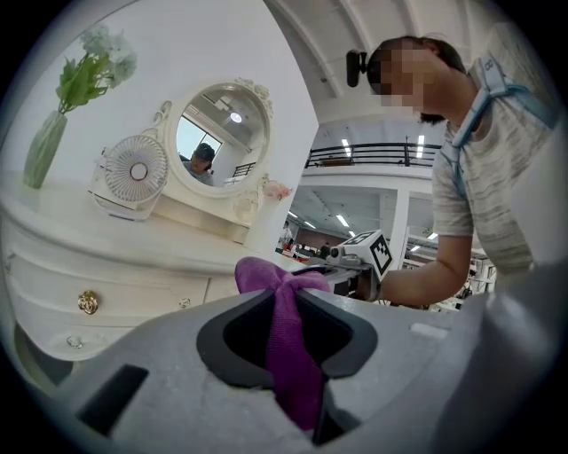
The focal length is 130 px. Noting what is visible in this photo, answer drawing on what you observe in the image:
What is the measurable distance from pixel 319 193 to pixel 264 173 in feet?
12.35

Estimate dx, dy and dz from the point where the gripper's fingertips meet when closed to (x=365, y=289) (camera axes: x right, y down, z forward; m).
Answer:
(0.121, 0.051, 0.068)

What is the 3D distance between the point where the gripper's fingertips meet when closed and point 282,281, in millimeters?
9

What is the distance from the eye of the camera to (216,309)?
0.223 feet

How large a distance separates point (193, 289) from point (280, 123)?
971 mm

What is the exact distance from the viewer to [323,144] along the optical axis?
4.24 metres

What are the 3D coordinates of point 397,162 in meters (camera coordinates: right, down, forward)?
(2.523, -1.340, 2.270)

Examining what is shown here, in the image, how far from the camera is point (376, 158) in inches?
103.98

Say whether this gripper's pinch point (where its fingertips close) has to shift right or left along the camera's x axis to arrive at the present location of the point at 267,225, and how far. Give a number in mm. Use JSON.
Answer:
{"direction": "left", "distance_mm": 71}

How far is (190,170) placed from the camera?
1.645ft

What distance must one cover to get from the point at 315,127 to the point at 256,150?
0.80m

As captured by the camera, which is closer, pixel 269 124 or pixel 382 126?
pixel 269 124

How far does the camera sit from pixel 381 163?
255.4 centimetres

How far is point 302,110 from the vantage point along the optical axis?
91.9 centimetres

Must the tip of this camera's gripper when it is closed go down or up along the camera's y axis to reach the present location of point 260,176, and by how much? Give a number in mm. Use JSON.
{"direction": "up", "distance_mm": 329}

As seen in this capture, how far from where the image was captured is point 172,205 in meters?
0.44

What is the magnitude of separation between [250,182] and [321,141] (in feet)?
15.54

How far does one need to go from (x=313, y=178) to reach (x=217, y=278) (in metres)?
3.46

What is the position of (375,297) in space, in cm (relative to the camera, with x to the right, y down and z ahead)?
(15.3, 12.3, 17.8)

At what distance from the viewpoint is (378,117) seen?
104.31 inches

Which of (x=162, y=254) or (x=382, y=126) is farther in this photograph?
(x=382, y=126)

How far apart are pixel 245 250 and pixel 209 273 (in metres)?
0.26

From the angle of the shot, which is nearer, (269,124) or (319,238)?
(269,124)

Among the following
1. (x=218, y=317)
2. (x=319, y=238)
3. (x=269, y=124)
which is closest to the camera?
(x=218, y=317)

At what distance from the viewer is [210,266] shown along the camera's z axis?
0.22 meters

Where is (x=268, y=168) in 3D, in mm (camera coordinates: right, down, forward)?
(-87, -340, 784)

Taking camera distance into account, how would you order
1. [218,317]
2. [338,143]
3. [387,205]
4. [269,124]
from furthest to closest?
[338,143] > [387,205] > [269,124] > [218,317]
